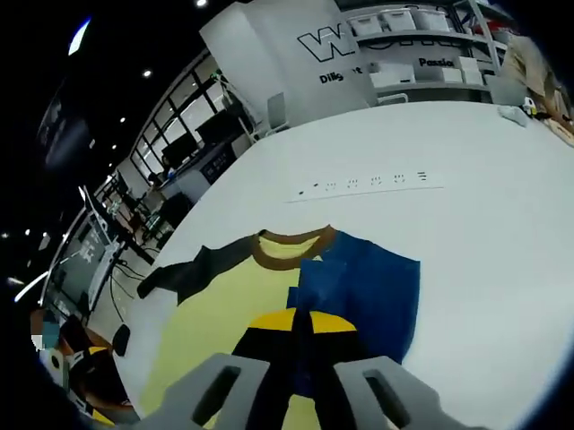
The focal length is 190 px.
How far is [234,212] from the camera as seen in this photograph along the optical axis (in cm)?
26.5

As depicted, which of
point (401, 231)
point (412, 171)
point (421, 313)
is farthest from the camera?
point (412, 171)

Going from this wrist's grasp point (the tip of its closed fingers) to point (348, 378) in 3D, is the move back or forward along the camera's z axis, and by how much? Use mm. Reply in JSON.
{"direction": "back", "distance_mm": 81}

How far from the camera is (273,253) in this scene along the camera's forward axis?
191 mm

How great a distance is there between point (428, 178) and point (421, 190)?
0.037m

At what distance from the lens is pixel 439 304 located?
4.31 inches

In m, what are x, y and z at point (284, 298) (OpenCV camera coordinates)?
(-0.006, 0.066, 0.150)

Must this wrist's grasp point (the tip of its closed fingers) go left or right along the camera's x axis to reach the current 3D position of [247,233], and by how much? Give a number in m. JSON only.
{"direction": "left", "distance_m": 0.065}

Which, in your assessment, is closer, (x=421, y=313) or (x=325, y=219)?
(x=421, y=313)

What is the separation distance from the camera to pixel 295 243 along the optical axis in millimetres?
194

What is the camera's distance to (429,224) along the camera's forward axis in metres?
0.168

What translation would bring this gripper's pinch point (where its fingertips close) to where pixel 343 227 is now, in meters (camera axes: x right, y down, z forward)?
(0.044, -0.049, 0.069)

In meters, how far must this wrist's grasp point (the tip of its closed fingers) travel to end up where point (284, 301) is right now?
0.030

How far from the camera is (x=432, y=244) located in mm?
151

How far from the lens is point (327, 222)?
0.678 feet

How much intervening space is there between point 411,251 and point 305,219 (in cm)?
12.1

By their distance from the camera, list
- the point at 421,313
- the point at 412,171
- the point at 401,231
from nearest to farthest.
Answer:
the point at 421,313 < the point at 401,231 < the point at 412,171

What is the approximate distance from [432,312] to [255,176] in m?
0.322

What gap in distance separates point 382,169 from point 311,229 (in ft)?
0.502

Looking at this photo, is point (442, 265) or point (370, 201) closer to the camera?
point (442, 265)

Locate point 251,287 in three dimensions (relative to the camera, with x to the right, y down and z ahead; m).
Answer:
(-0.038, 0.062, 0.167)

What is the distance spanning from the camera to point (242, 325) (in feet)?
0.458

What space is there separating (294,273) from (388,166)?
0.220 meters

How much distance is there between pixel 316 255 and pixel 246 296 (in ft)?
0.248

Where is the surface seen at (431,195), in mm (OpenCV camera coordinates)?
(181, -32, 195)

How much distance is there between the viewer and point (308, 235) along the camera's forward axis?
0.198m
